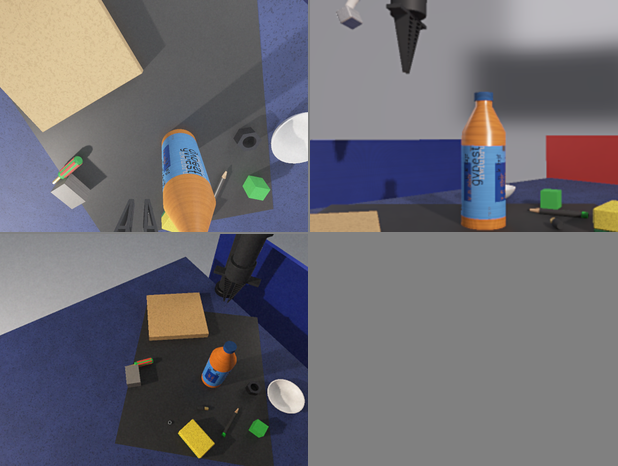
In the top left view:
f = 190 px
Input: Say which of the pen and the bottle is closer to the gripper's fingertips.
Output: Closest is the bottle.
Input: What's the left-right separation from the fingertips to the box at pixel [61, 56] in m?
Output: 0.134 m to the left, roughly.
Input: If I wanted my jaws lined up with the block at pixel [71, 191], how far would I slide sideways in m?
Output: Estimate: 0.166 m to the left.
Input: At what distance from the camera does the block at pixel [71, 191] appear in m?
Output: That's 0.393 m.
